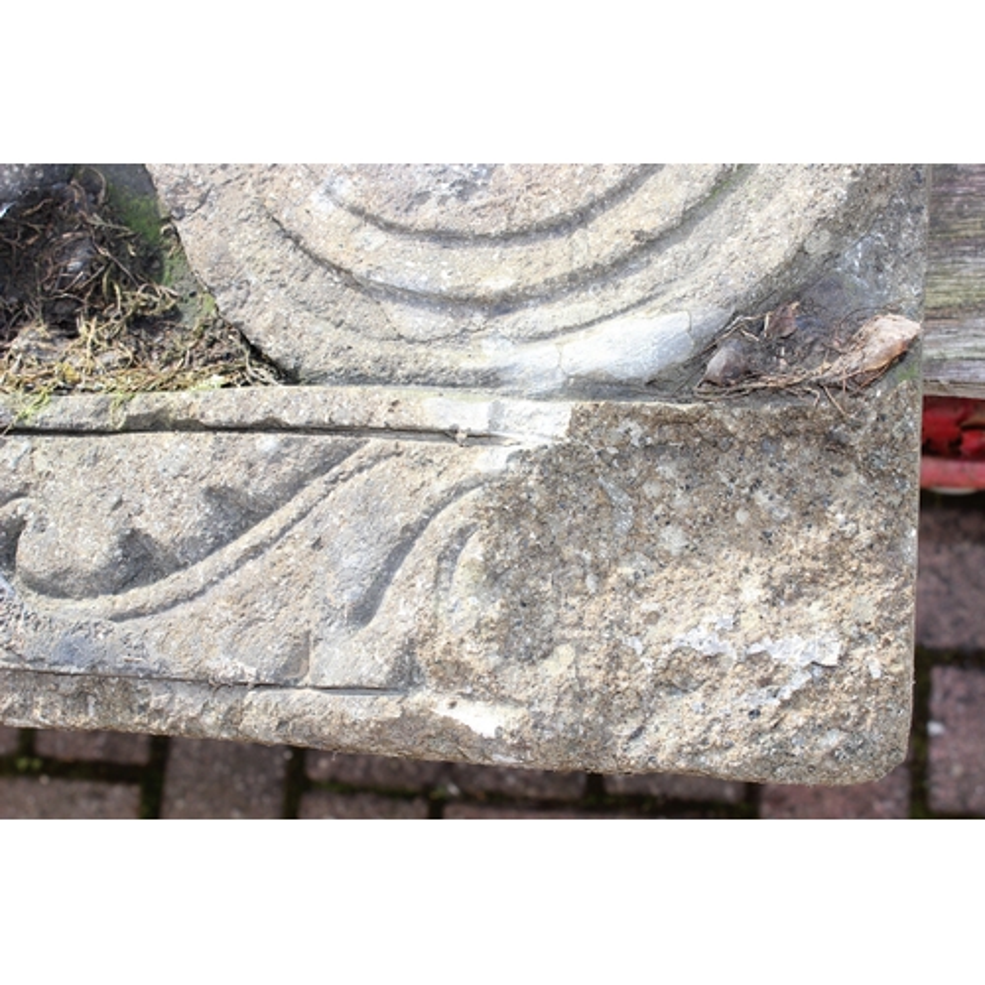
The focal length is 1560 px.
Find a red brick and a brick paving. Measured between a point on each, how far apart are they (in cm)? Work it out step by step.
Red brick: at (840, 800), depth ~ 191.4 cm
Brick paving: at (93, 747), depth ~ 200.0 cm
Offset across the image ~ 93.8 cm
Depth offset = 200.0 - 191.4 = 8.6 cm
Straight-line distance = sqrt(offset across the image**2 + depth offset**2) = sqrt(93.8**2 + 8.6**2) = 94.2 cm
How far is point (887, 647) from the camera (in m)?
1.43
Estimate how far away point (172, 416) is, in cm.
151.5
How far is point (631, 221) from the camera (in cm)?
146.9
